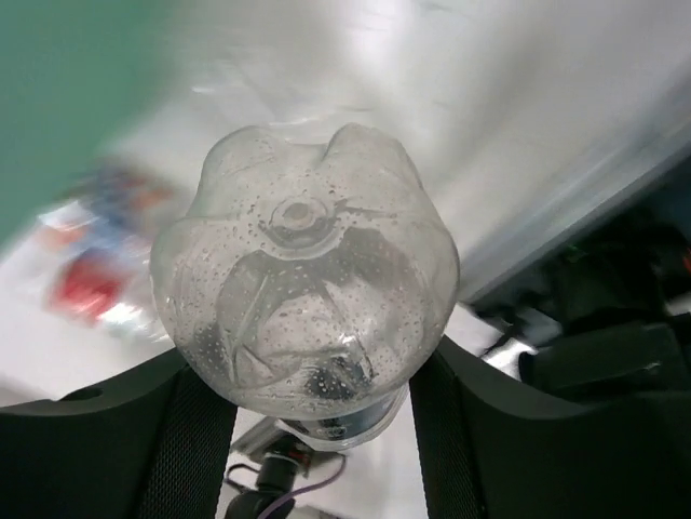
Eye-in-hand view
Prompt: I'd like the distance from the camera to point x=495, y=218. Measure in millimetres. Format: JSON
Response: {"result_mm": 306}

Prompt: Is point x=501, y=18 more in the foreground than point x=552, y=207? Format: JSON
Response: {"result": true}

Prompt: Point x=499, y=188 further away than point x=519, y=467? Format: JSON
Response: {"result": true}

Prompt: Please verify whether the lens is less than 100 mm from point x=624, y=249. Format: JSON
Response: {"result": false}

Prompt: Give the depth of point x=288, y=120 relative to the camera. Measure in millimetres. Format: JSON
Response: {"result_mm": 292}

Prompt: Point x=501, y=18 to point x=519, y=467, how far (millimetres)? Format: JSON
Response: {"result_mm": 233}

